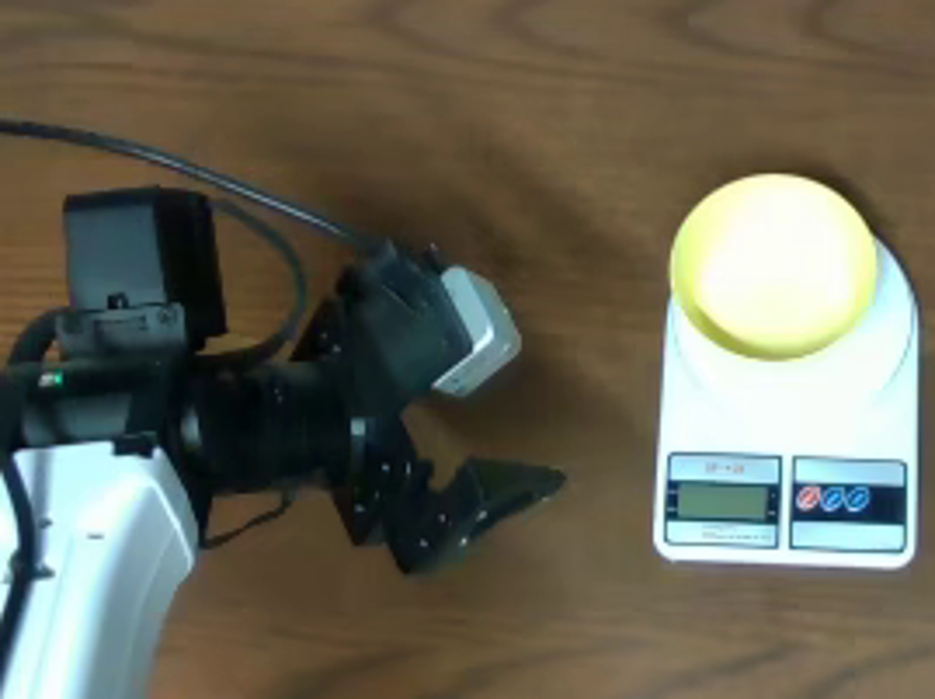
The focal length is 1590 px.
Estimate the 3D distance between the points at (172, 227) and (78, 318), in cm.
5.3
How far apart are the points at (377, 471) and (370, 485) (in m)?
0.009
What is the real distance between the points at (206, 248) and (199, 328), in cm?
3.5
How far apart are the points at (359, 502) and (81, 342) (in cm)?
14.4
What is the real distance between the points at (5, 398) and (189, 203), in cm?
12.5
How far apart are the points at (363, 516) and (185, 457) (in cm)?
14.2
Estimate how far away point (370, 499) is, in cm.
70.7
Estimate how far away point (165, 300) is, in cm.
62.4
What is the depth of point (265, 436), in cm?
66.6
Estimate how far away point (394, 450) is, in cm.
68.7
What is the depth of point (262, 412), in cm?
66.5
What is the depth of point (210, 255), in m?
0.660
